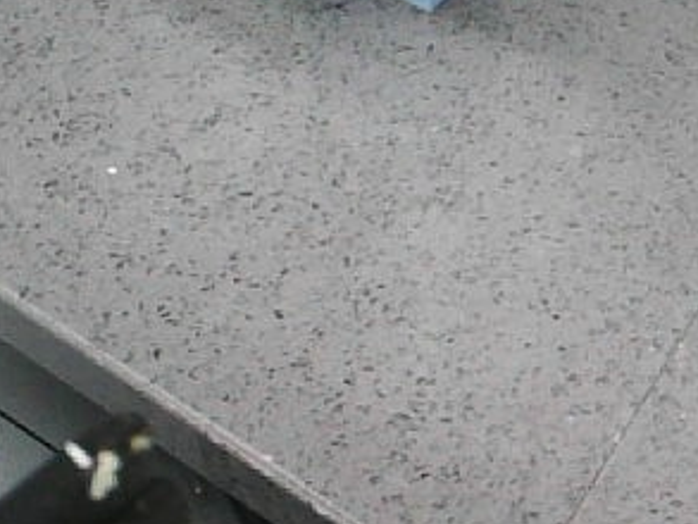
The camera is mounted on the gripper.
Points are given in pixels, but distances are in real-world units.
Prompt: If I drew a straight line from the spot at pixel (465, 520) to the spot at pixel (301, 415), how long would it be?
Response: Somewhere around 5.4 centimeters.

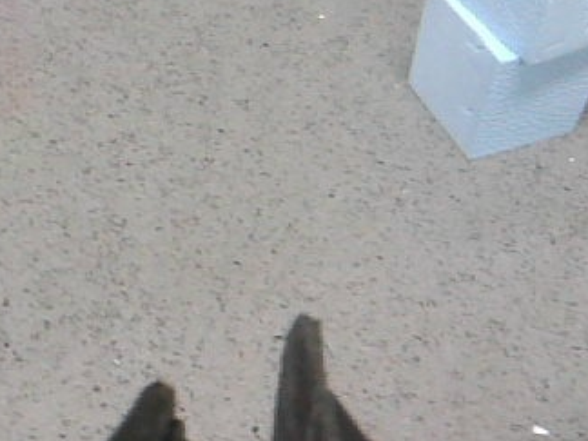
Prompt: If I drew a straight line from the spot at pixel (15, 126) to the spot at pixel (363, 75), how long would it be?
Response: Somewhere around 17.6 centimeters.

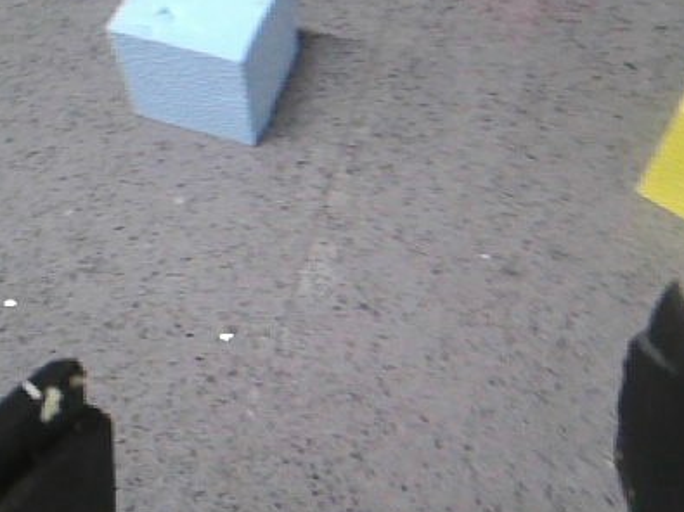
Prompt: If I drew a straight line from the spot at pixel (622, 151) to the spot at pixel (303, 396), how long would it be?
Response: Somewhere around 18.4 centimeters.

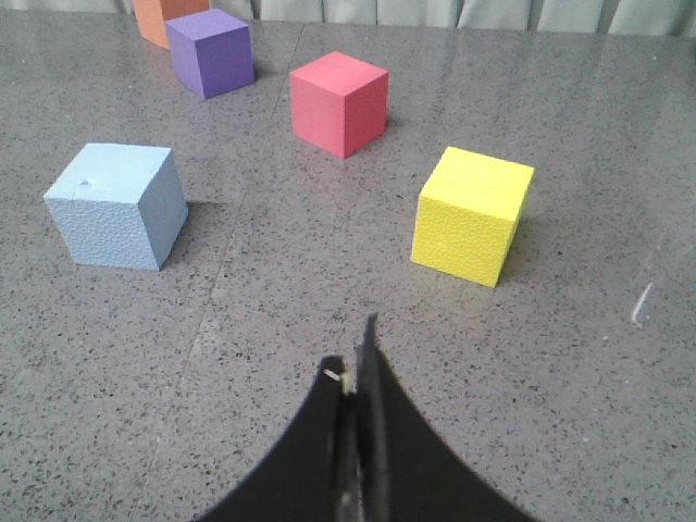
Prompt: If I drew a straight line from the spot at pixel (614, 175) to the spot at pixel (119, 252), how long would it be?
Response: Somewhere around 39.4 centimeters.

